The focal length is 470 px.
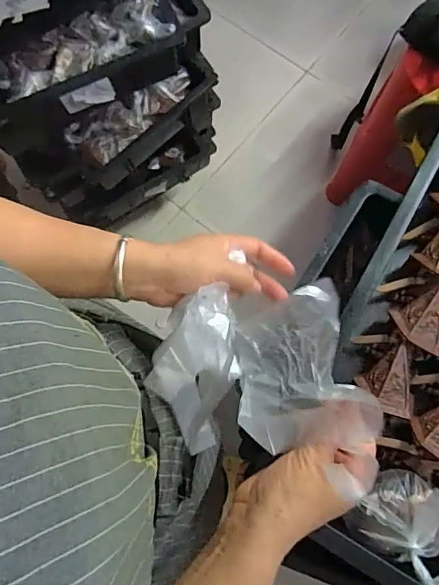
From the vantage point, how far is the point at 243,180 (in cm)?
144.9

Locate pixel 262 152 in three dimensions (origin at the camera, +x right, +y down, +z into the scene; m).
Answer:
(0.131, -0.432, 1.438)

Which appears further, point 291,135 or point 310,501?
point 291,135

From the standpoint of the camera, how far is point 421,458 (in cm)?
46.8

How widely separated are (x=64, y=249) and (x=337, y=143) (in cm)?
111.6

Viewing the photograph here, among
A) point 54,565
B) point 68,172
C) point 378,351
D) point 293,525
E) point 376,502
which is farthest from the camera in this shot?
point 68,172

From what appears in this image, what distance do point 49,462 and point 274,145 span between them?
135.2 cm

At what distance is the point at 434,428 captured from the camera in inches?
18.12

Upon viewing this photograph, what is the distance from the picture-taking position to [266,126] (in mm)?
1437

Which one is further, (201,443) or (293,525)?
(201,443)

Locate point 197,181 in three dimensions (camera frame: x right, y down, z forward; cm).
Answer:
(-6.9, -35.0, 148.0)

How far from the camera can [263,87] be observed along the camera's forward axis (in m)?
1.439

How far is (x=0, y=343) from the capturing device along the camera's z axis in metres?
0.216

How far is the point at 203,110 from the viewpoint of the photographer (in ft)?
3.548

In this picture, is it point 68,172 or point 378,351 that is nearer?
point 378,351

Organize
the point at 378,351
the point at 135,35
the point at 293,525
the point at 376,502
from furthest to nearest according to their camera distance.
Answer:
the point at 135,35 → the point at 378,351 → the point at 376,502 → the point at 293,525

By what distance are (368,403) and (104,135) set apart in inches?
29.50

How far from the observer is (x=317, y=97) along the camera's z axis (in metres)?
1.381

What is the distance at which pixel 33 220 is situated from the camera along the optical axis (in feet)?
1.279

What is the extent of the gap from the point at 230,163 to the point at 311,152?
252 millimetres

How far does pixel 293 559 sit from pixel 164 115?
2.499 ft

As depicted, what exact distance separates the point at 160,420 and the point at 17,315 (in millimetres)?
208

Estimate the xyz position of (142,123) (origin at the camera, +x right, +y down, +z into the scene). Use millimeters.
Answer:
(-149, -328, 907)
